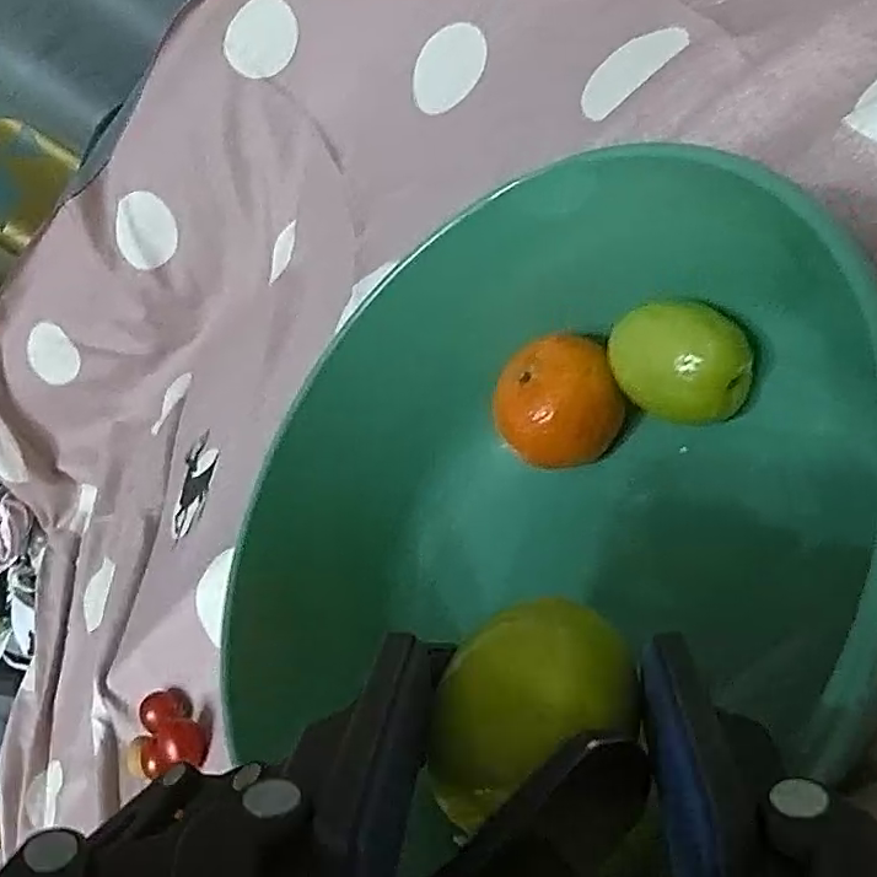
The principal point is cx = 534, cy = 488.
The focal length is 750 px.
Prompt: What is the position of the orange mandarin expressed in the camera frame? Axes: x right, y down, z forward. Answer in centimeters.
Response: 0.5, -2.1, 23.1

